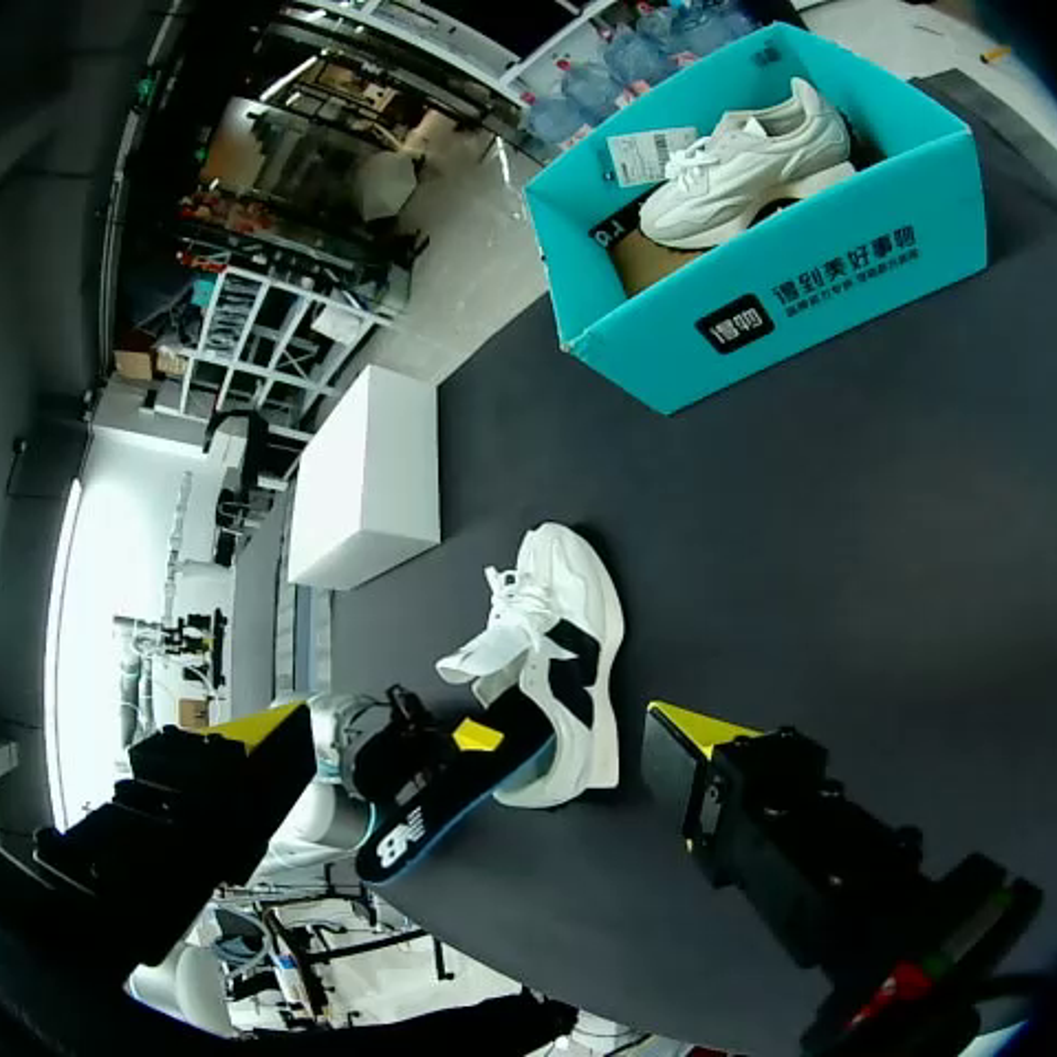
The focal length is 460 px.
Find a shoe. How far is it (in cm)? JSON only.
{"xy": [551, 637], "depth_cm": 42.0}
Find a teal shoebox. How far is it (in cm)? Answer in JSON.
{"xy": [743, 309], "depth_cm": 27.9}
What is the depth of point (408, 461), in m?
0.730
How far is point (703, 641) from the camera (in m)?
0.369
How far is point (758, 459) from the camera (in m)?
0.349
